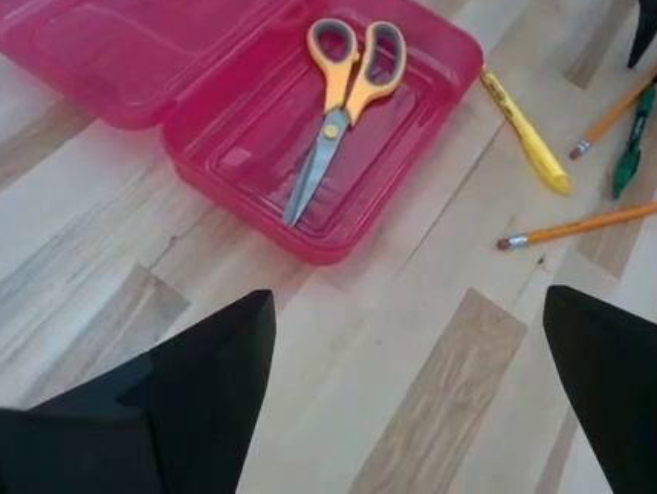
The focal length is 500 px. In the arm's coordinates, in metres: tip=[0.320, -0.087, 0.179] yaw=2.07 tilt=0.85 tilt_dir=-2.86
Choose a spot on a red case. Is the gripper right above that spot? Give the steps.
Red case: pixel (155, 28)
Going straight down, the gripper lands at: (300, 410)
Error right in the picture ≈ -0.122 m
Error up in the picture ≈ 0.256 m
Picture right, in the arm's axes = (cos(yaw), sin(yaw)) = (cos(2.07), sin(2.07)) = (-0.479, 0.878)
Picture up, in the arm's axes = (-sin(yaw), cos(yaw)) = (-0.878, -0.479)
Move = error right × picture right + error up × picture up = -0.122 × (-0.479, 0.878) + 0.256 × (-0.878, -0.479) = (-0.166, -0.230) m
Target = tip + move = (0.320, -0.087) + (-0.166, -0.230) = (0.154, -0.317) m
Distance to move = √((-0.166)² + (-0.230)²) = 0.284 m
Lined up (within 0.02 m)? 0.284 ≥ 0.02, so no
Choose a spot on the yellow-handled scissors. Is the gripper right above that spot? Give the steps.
Yellow-handled scissors: pixel (343, 106)
Going straight down, the gripper lands at: (300, 410)
Error right in the picture ≈ 0.017 m
Error up in the picture ≈ 0.208 m
Picture right, in the arm's axes = (cos(yaw), sin(yaw)) = (cos(2.07), sin(2.07)) = (-0.479, 0.878)
Picture up, in the arm's axes = (-sin(yaw), cos(yaw)) = (-0.878, -0.479)
Move = error right × picture right + error up × picture up = 0.017 × (-0.479, 0.878) + 0.208 × (-0.878, -0.479) = (-0.191, -0.085) m
Target = tip + move = (0.320, -0.087) + (-0.191, -0.085) = (0.129, -0.172) m
Distance to move = √((-0.191)² + (-0.085)²) = 0.209 m
Lined up (within 0.02 m)? 0.209 ≥ 0.02, so no
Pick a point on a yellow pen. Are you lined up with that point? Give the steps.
Yellow pen: pixel (549, 170)
Going straight down, the gripper lands at: (300, 410)
Error right in the picture ≈ 0.177 m
Error up in the picture ≈ 0.176 m
Picture right, in the arm's axes = (cos(yaw), sin(yaw)) = (cos(2.07), sin(2.07)) = (-0.479, 0.878)
Picture up, in the arm's axes = (-sin(yaw), cos(yaw)) = (-0.878, -0.479)
Move = error right × picture right + error up × picture up = 0.177 × (-0.479, 0.878) + 0.176 × (-0.878, -0.479) = (-0.239, 0.071) m
Target = tip + move = (0.320, -0.087) + (-0.239, 0.071) = (0.081, -0.016) m
Distance to move = √((-0.239)² + 0.071²) = 0.249 m
Lined up (within 0.02 m)? 0.249 ≥ 0.02, so no
